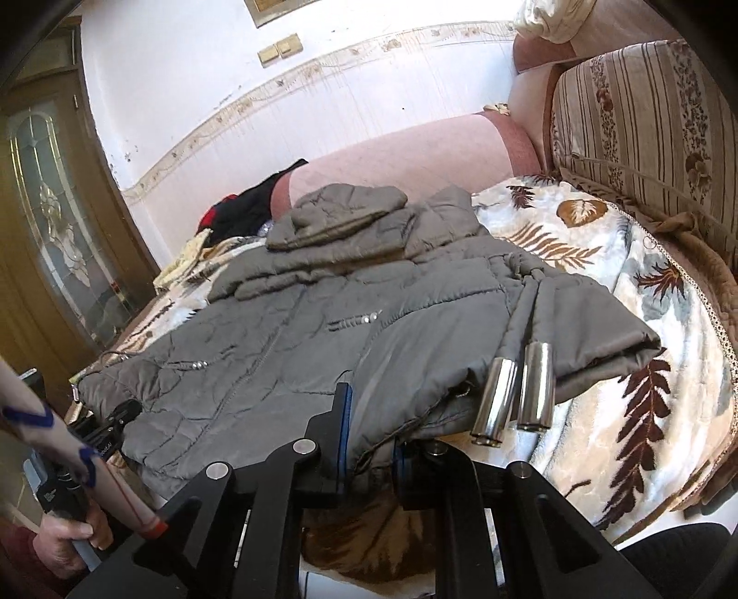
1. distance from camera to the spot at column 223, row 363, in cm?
Depth: 28.7 cm.
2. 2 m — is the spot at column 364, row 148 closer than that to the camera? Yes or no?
yes
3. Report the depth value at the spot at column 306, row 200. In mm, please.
525 mm or so.
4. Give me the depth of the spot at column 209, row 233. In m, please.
About 0.926 m.
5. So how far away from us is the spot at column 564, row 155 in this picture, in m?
That's 0.480 m.
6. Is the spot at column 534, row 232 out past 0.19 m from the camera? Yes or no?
yes
